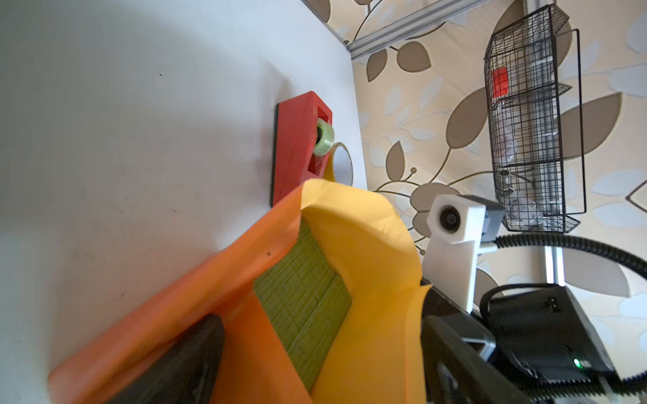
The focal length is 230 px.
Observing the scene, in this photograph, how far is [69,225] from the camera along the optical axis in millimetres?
149

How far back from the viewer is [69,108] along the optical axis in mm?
154

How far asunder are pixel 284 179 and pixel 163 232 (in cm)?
14.9

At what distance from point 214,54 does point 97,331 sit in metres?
0.26

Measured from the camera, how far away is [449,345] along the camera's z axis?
74 millimetres

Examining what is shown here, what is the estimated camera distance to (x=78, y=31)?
161 mm

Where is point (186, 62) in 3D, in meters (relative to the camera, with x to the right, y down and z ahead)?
(-0.137, -0.132, 0.227)

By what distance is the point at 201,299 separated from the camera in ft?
0.25

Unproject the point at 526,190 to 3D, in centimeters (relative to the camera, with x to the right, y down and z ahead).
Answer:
(45.4, -2.4, 50.1)

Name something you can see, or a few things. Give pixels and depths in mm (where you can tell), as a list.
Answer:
- gift box [307, 300]
- red tape dispenser [297, 143]: 304 mm

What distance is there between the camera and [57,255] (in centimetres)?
14.3

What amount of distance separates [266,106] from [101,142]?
0.646ft

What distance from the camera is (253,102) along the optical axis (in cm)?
30.2

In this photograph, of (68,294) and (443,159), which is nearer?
(68,294)

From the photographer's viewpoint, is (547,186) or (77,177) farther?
(547,186)

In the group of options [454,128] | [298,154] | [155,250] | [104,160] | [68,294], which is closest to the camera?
[68,294]

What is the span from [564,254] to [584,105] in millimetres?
313

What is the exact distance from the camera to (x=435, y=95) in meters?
0.62
